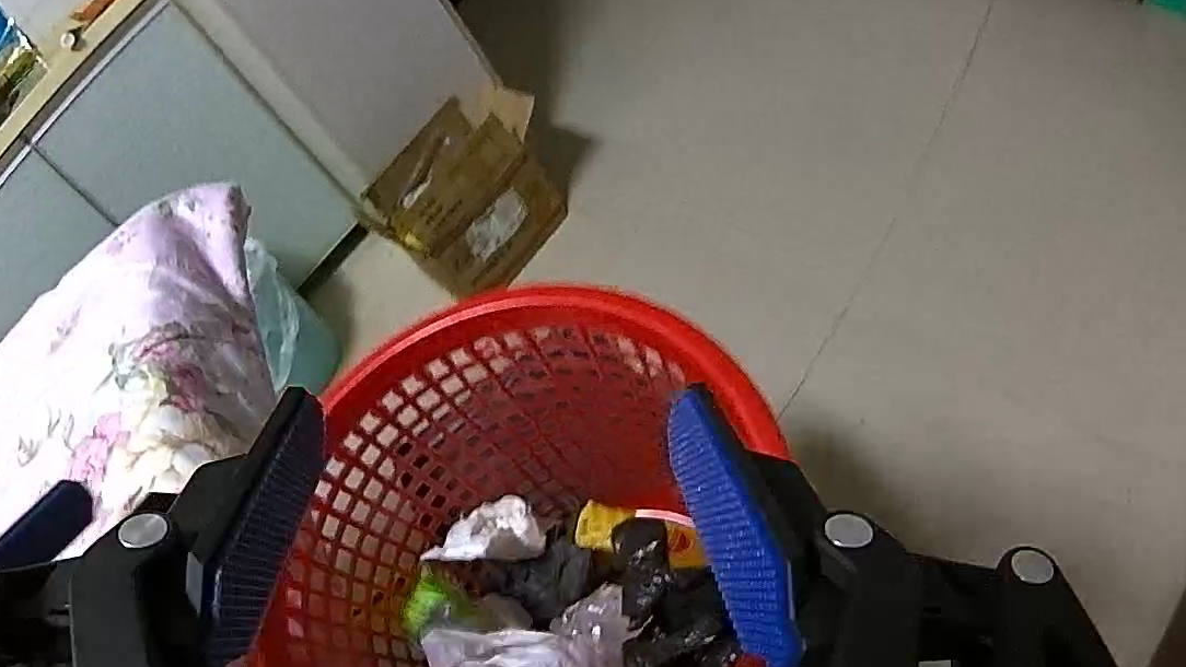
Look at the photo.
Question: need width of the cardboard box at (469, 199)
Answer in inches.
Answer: 11.7 inches.

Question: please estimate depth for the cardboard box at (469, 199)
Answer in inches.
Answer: 44.2 inches.

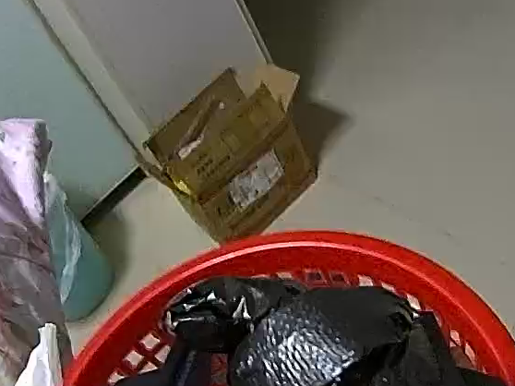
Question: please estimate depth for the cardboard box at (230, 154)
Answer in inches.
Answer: 42.8 inches.

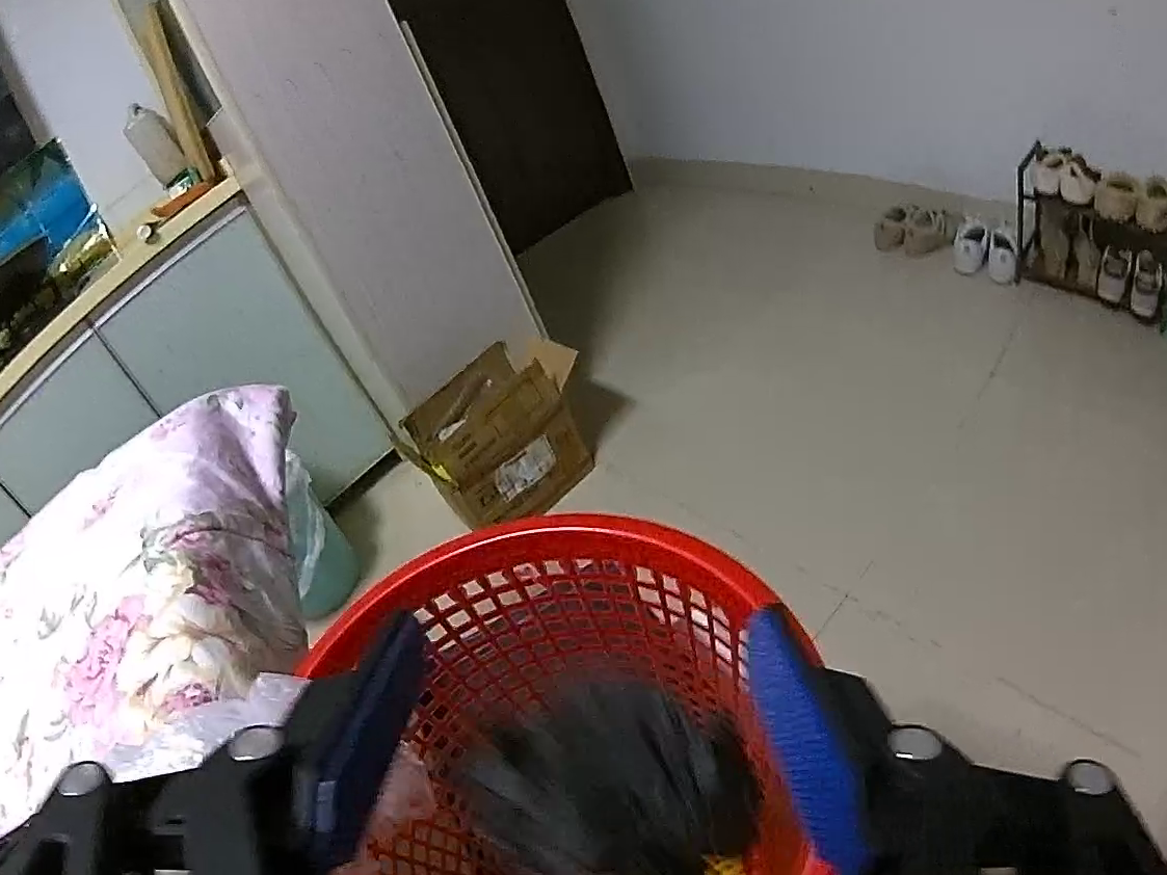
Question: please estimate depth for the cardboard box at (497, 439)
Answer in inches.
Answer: 42.8 inches.

